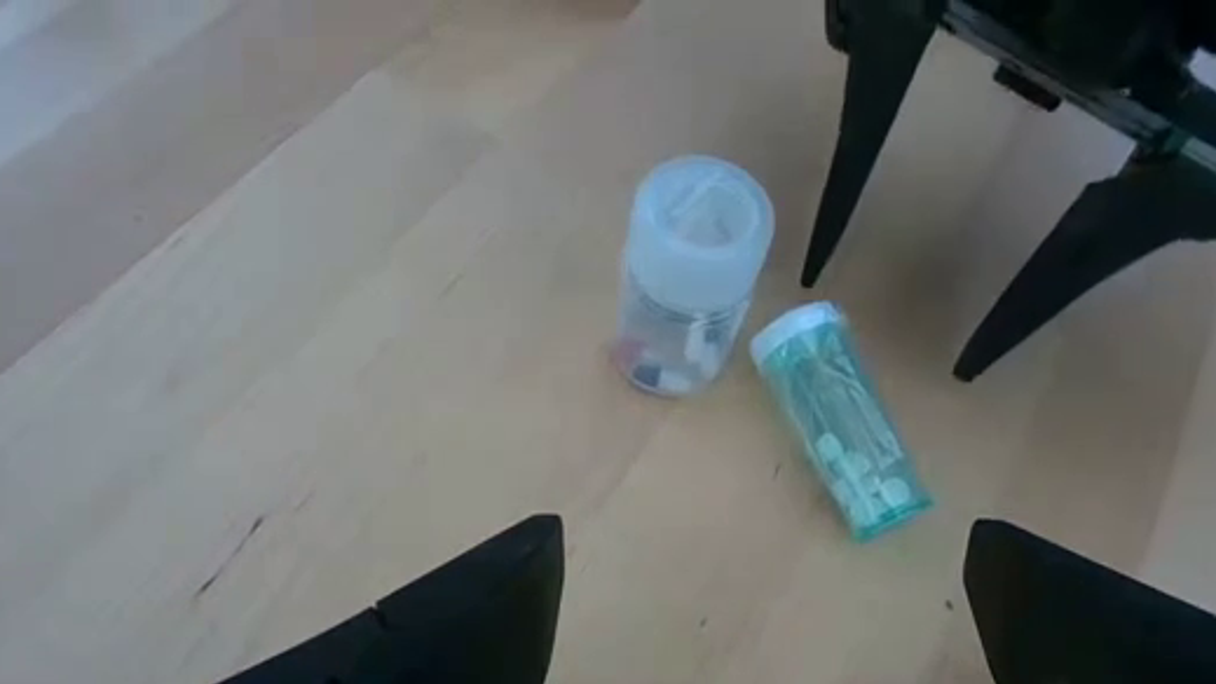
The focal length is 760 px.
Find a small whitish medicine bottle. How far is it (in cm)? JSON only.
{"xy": [704, 211], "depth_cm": 16.6}
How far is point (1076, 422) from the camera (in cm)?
23.8
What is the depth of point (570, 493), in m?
0.200
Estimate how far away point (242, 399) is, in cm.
19.4
